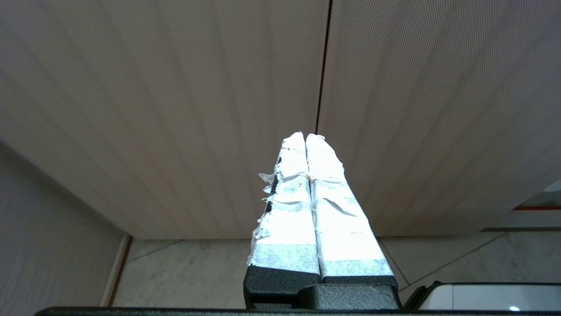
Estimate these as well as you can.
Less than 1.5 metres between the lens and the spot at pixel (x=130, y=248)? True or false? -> True.
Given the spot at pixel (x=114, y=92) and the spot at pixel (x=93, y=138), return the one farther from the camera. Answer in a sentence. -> I'd go with the spot at pixel (x=93, y=138).
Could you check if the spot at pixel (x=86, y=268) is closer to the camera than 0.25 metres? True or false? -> False.
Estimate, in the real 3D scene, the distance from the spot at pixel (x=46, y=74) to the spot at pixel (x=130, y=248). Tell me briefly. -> Around 0.596 metres.
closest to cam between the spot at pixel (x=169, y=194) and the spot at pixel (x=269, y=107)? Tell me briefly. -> The spot at pixel (x=269, y=107), I think.
